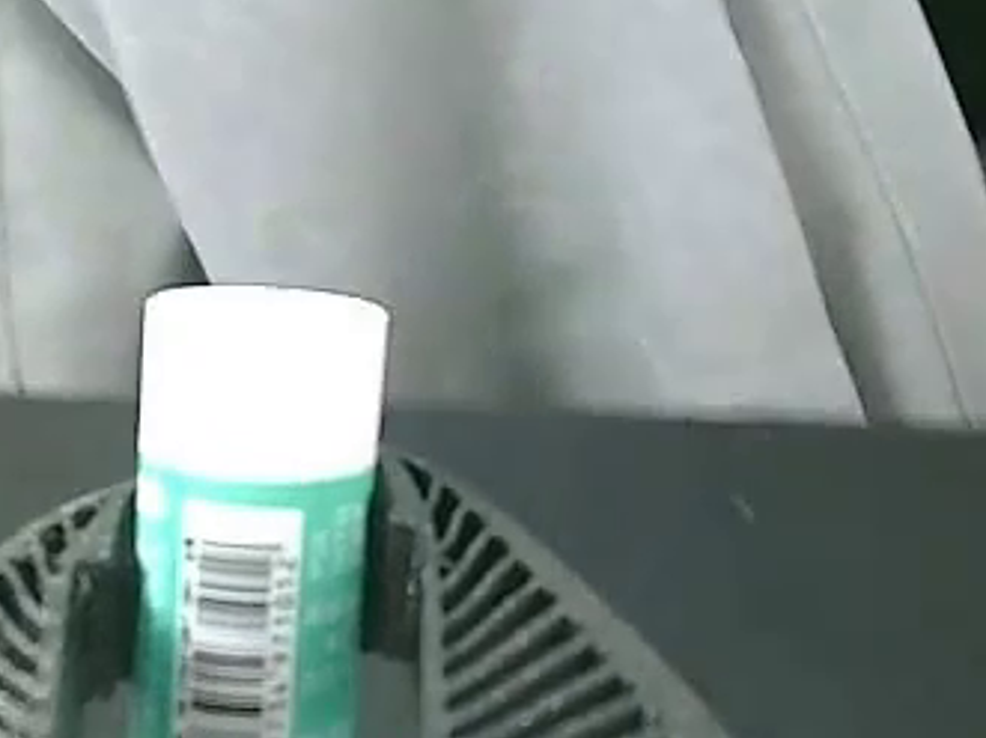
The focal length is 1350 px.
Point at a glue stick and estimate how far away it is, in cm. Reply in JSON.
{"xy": [257, 370], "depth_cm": 12.0}
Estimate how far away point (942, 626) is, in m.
0.37
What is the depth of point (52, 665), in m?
0.10
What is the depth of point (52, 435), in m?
0.55
